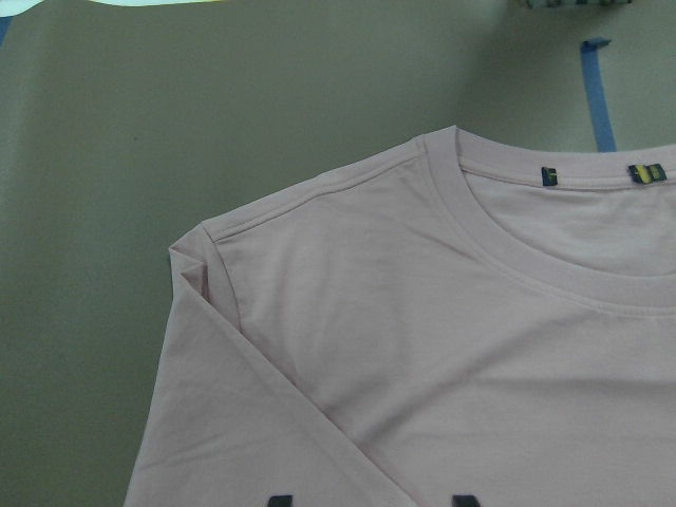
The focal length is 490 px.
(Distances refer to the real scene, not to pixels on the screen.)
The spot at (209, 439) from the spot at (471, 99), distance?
Approximately 238 millimeters
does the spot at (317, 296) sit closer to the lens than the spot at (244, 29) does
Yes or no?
Yes
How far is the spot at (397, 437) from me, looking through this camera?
Approximately 225 millimeters
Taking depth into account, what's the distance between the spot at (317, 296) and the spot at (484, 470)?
Approximately 112 millimeters
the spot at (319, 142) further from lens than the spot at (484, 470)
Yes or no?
Yes
